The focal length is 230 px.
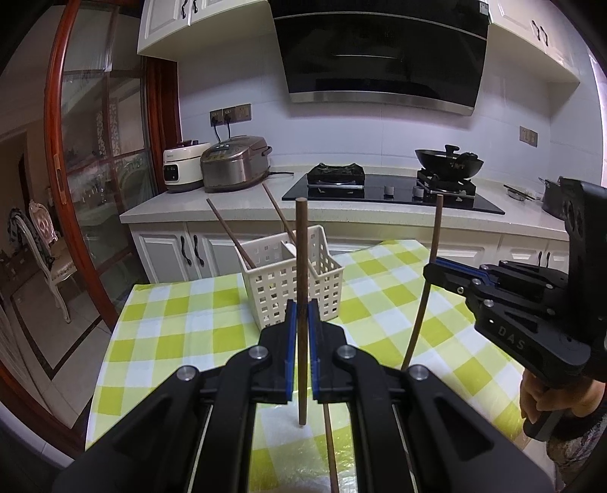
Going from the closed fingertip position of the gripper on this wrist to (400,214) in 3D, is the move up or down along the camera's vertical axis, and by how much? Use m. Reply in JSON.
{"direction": "up", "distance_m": 0.135}

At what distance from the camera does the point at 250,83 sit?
995mm

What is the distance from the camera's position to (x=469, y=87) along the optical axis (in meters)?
0.665

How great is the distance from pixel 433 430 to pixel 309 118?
48.62 inches

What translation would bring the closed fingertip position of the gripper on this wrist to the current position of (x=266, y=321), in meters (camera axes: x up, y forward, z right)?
(-0.071, 0.204, -0.053)

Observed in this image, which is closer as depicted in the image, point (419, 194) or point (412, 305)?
point (412, 305)

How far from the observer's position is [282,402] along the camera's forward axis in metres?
0.068

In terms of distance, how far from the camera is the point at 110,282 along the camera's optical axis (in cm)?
90.5

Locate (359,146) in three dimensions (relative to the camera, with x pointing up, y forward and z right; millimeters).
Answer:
(522, 1074, 284)

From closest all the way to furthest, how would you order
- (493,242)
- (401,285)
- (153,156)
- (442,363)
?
(442,363) < (401,285) < (493,242) < (153,156)

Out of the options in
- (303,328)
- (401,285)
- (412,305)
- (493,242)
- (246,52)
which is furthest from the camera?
(246,52)

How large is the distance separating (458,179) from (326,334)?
2.975 feet

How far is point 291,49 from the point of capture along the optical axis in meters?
0.705

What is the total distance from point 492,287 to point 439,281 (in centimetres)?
4.8

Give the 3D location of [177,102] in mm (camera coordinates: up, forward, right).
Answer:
(907, 1082, -771)

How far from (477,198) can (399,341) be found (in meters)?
0.752

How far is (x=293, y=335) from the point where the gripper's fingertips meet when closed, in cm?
3.8

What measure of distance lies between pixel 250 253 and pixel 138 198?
3.925ft

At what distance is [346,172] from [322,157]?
1.226ft

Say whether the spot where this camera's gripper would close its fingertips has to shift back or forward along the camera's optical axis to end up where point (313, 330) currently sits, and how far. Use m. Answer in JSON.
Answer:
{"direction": "back", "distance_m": 0.035}

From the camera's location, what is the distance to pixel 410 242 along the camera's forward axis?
640 mm

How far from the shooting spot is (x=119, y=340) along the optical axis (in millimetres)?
336

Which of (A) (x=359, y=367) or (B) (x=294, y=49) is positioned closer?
(A) (x=359, y=367)

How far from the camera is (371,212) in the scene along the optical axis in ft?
2.038

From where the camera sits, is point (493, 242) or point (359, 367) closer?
point (359, 367)

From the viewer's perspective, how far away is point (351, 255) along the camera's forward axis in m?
0.596

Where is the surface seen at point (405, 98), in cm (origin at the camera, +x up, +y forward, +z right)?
(69.5, 83.0, 47.2)
